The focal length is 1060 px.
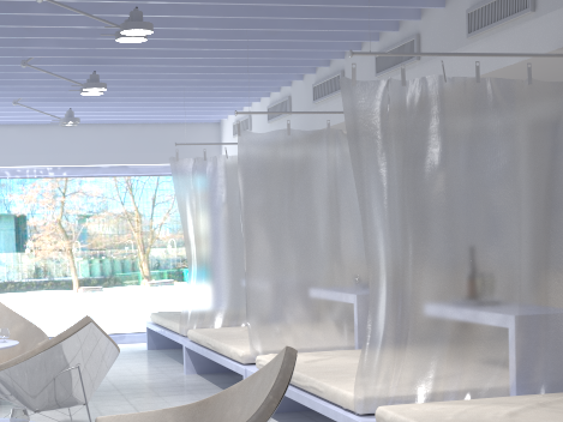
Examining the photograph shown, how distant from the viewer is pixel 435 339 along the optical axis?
4.91m

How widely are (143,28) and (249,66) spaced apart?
2753mm

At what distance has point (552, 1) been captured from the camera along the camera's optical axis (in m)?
5.19

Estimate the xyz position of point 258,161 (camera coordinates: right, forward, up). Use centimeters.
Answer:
(-15, 699, 32)

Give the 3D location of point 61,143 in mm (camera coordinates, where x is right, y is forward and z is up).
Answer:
(-2391, 11592, 735)

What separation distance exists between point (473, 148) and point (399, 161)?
38 cm

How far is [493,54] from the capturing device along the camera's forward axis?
5.04 meters

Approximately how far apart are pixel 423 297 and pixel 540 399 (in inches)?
27.5

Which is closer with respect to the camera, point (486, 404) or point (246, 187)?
point (486, 404)

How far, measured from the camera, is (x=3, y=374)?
5.75m

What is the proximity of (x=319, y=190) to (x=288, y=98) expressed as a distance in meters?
2.42

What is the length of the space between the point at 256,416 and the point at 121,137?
852cm

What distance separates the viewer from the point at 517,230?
5.01 m

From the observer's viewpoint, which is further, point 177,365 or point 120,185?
point 120,185

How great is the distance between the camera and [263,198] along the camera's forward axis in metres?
6.99

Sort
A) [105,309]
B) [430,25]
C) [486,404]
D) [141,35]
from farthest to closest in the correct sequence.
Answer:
[105,309], [430,25], [141,35], [486,404]

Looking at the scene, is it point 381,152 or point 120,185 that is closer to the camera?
point 381,152

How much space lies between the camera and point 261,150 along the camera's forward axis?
700 centimetres

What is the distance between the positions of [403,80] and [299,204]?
226cm

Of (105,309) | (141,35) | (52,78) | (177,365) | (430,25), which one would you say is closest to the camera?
(141,35)

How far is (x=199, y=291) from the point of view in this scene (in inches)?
357

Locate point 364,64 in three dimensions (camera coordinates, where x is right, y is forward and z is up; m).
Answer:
(0.58, 7.63, 1.03)

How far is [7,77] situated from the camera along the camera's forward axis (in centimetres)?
837
